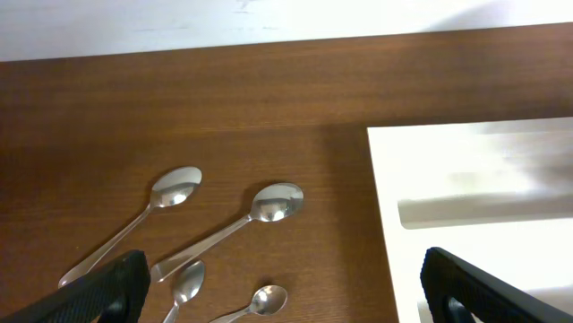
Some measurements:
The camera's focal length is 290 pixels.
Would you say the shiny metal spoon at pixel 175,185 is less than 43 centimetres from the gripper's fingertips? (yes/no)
Yes.
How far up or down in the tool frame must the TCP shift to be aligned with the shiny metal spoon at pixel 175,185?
Down: 10.3 centimetres.
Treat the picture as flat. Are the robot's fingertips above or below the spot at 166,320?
Above.
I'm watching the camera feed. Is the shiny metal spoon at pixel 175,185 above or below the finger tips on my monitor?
Above.
